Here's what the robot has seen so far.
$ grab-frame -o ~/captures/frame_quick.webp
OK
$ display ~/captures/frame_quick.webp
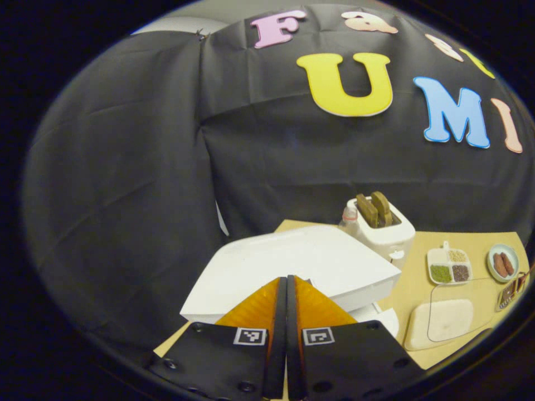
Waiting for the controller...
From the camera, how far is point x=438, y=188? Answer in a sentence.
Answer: Its depth is about 18 inches.
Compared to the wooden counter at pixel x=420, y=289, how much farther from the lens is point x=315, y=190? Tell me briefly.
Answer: 17 inches.
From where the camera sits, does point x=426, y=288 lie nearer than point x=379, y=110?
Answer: yes
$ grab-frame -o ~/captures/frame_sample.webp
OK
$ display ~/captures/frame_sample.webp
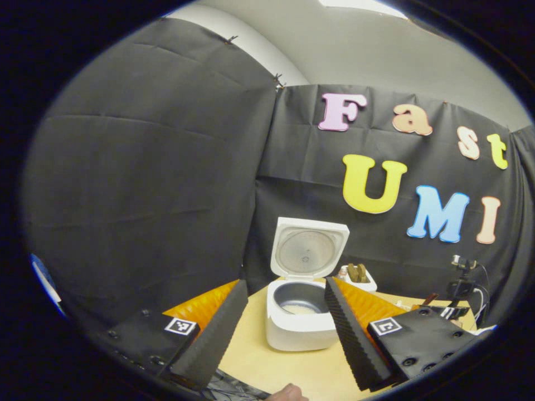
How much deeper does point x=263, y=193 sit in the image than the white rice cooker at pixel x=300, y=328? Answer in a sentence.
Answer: My estimate is 33 inches.
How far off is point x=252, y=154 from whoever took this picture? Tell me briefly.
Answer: Close to 45 inches.
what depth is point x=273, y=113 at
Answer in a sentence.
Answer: It's 48 inches away.
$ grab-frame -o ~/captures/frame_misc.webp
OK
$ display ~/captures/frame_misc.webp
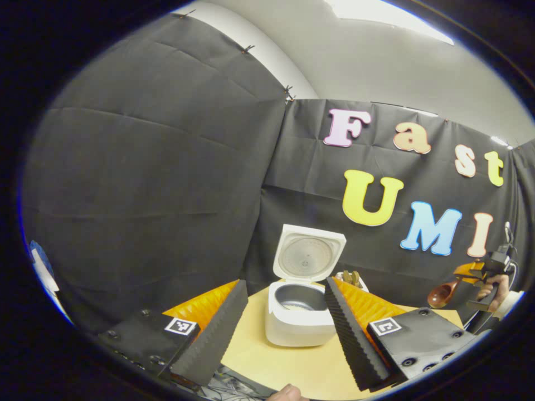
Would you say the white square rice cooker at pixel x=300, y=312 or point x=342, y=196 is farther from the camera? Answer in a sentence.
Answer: It would be point x=342, y=196.
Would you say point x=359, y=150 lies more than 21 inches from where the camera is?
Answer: yes
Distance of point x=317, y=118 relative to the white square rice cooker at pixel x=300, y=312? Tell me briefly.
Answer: ~53 inches
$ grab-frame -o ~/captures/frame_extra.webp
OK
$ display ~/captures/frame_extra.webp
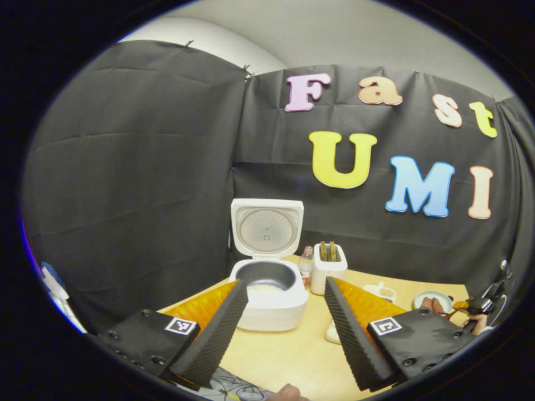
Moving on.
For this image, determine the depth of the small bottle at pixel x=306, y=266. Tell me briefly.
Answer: Roughly 27 inches.
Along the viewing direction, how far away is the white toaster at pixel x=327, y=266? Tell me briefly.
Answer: Close to 25 inches.
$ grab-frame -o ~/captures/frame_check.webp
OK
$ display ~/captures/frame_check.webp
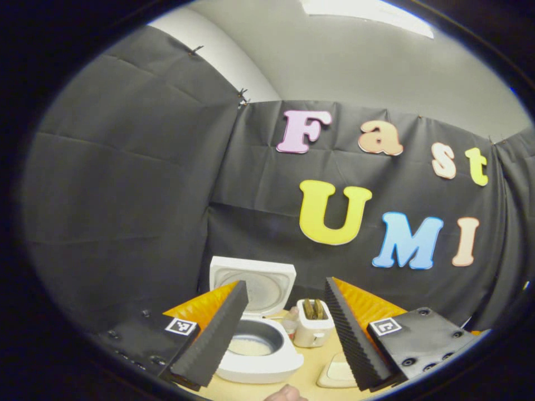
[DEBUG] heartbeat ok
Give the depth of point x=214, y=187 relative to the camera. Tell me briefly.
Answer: Around 45 inches.
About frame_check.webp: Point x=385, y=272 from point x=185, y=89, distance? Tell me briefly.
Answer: Somewhere around 61 inches.
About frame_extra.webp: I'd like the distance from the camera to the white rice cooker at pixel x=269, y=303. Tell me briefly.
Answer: 17 inches.
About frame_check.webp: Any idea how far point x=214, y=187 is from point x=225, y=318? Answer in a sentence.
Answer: They're about 44 inches apart.
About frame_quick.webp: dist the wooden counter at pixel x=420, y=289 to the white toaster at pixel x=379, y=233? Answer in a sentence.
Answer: I get 9 inches.
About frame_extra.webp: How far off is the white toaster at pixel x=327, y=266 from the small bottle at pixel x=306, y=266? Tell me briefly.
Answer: ~4 inches
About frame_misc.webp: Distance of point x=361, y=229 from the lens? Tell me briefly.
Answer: Depth: 37 inches.
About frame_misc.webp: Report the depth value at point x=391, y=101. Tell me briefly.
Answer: Close to 84 inches.
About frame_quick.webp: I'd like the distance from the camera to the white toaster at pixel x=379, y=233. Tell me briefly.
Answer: Close to 14 inches.
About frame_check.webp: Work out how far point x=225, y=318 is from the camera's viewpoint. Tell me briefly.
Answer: Depth: 3 inches.
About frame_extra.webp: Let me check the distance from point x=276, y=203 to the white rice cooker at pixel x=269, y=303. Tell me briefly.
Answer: Looks like 15 inches.
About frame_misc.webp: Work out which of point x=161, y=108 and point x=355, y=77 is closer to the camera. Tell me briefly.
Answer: Point x=161, y=108, by the look of it.
